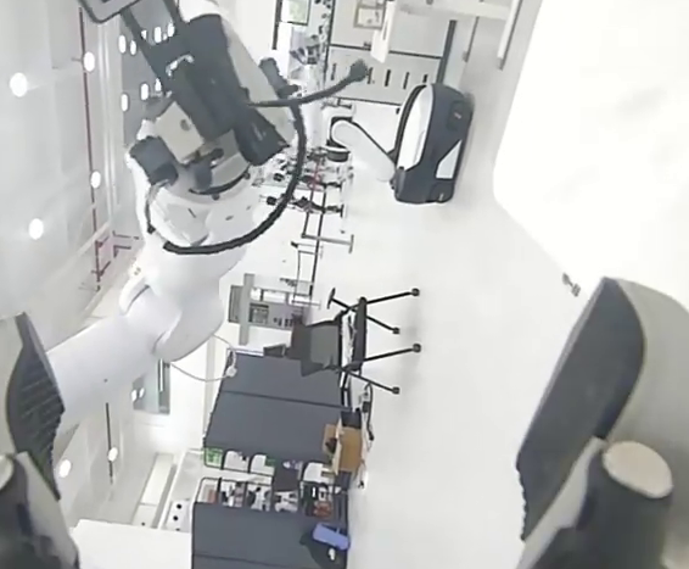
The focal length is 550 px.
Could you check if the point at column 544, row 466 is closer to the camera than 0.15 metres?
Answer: Yes
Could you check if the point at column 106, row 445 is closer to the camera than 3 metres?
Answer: No
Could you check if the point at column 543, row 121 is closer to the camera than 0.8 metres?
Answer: Yes
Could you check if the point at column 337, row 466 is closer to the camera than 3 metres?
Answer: No
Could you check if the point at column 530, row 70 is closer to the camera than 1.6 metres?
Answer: Yes
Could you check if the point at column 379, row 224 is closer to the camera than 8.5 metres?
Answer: Yes
